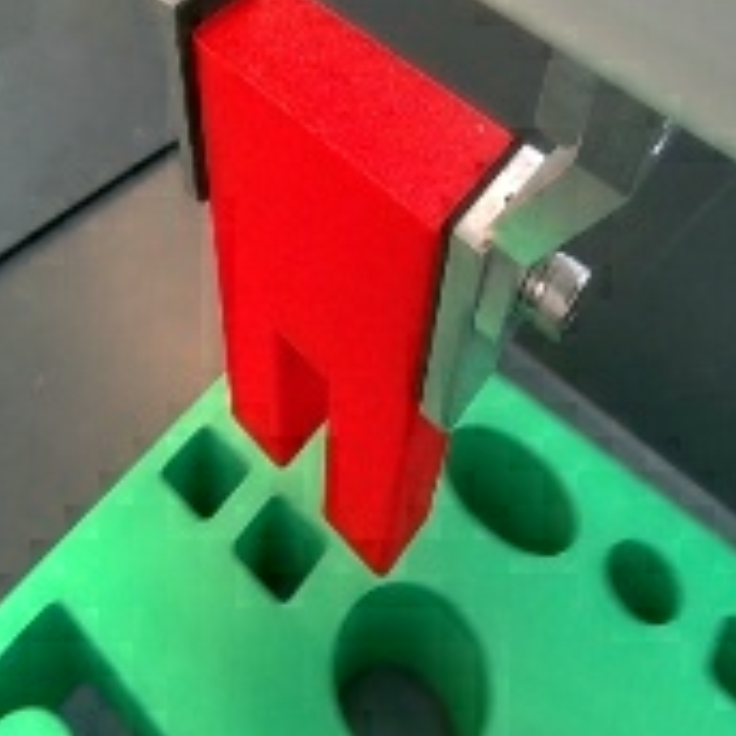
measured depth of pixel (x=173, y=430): 26 cm
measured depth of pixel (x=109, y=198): 42 cm
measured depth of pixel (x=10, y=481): 30 cm
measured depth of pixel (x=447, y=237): 11 cm
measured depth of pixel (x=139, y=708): 21 cm
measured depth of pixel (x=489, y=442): 29 cm
